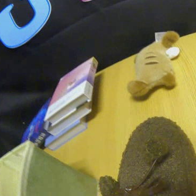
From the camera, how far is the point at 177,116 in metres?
0.320

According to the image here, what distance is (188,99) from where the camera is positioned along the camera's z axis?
33.1 centimetres

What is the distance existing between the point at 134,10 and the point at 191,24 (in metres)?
0.243

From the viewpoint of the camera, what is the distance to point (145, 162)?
12.7 centimetres

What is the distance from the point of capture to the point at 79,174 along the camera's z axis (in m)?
0.296

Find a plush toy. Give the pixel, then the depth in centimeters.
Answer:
[153, 69], 39.6 centimeters

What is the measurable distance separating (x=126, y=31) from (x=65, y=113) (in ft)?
1.413

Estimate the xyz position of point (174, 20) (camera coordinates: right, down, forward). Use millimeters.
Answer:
(258, -371, 600)

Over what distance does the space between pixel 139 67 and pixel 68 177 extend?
1.068 feet

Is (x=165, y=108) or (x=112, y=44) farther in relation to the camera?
(x=112, y=44)

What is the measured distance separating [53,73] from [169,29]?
0.557 meters

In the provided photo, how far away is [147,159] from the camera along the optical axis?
0.423ft

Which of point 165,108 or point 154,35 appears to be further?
point 154,35

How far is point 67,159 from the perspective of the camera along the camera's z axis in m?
0.461

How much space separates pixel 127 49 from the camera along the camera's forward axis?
714 mm

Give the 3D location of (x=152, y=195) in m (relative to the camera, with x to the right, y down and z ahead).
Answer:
(0.030, 0.076, 0.098)

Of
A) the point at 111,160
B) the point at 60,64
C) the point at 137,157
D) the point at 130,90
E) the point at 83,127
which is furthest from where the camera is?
the point at 60,64

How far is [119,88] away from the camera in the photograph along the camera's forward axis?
0.542 meters
